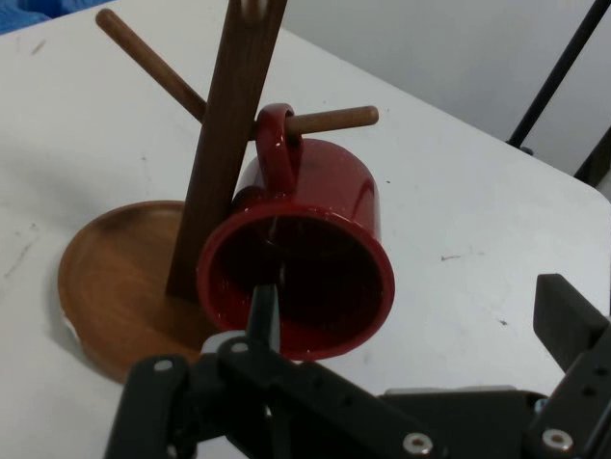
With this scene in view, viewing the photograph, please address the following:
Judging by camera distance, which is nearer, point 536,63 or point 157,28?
point 157,28

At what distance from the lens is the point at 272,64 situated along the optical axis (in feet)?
2.202

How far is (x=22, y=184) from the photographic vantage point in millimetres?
412

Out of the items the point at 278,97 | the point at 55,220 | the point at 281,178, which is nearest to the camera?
the point at 281,178

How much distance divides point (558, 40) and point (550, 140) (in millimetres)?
179

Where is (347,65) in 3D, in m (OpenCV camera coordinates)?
(0.053, -0.206, 0.733)

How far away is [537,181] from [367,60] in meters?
0.555

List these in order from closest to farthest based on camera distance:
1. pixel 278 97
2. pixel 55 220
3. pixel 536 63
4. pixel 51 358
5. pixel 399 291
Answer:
pixel 51 358 → pixel 55 220 → pixel 399 291 → pixel 278 97 → pixel 536 63

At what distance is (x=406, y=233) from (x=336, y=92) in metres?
0.232

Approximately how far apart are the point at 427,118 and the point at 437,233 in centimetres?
21.6

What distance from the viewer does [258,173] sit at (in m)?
0.316

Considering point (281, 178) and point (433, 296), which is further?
point (433, 296)

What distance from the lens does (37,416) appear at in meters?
0.298

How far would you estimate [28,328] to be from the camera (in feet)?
1.091

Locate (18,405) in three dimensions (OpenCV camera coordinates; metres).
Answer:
(-0.146, 0.090, 0.299)

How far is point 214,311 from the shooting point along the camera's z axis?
0.974 feet

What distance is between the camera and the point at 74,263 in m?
0.346

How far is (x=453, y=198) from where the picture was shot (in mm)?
585

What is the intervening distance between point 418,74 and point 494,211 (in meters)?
0.593

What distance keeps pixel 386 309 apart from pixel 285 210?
0.249 feet

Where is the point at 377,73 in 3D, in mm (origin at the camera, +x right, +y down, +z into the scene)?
(140, -304, 1137)

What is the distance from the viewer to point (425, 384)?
396 millimetres

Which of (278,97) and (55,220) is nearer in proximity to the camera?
(55,220)
